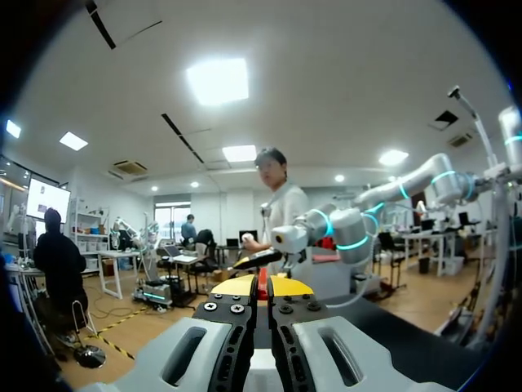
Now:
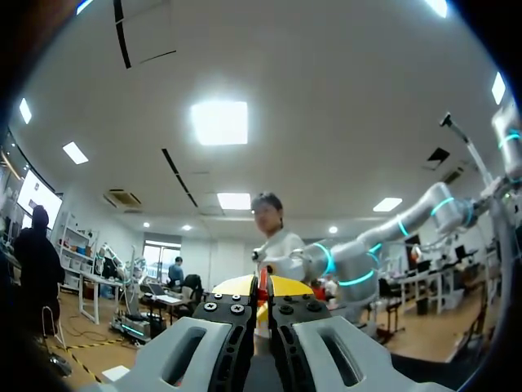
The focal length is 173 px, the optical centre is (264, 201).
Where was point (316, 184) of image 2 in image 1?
[321, 134]
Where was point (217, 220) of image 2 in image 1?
[224, 173]
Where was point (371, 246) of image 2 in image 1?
[373, 205]
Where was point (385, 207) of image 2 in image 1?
[390, 160]
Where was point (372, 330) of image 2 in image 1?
[376, 282]
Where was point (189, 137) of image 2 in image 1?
[187, 99]
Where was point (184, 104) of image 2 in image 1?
[178, 68]
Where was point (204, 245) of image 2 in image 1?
[213, 199]
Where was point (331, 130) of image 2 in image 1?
[335, 82]
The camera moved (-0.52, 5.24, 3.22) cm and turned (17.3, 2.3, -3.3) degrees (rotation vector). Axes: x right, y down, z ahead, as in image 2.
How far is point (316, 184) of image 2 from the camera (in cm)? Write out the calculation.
Match in image 1: (321, 134)
Lens distortion: too large to triangulate
Depth by eye ≈ 293.0 cm
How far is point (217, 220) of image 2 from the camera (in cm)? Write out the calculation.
Match in image 1: (224, 173)
Lens distortion: small
Without the rotation = (224, 173) rotated by (-17.3, -2.3, 3.3) degrees = (217, 223)
Parallax in y = 223 - 220 = 3 px, too small to triangulate
Depth by eye ≈ 390.6 cm
